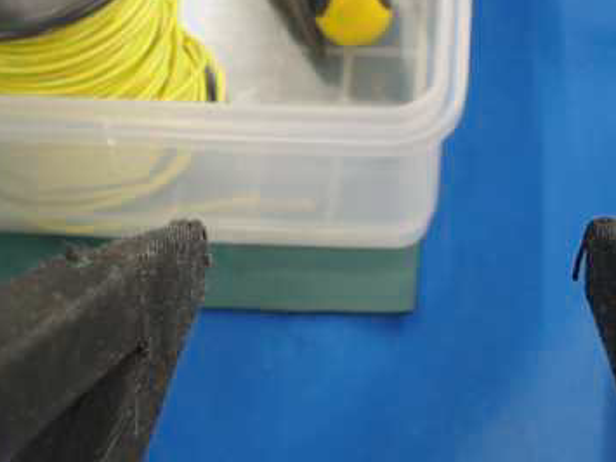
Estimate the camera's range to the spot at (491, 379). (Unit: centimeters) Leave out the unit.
32.0
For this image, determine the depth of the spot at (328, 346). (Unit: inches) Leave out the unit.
13.0
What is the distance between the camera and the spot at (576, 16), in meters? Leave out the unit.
0.386
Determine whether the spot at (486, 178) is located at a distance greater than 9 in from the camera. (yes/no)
Yes
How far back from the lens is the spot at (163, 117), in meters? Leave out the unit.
0.285
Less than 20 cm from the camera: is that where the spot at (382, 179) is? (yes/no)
No
